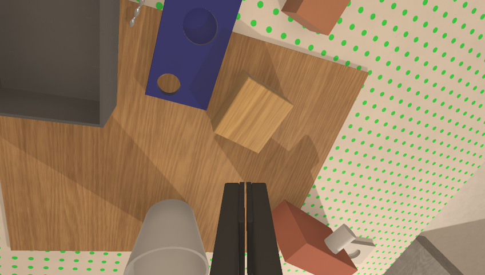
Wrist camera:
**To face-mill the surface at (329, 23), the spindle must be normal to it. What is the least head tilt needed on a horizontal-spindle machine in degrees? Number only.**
90

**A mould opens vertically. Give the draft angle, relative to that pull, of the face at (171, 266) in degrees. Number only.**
9

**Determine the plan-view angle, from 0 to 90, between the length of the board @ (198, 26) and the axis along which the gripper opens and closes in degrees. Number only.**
69

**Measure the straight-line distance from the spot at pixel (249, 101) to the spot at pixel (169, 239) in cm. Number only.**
16.5

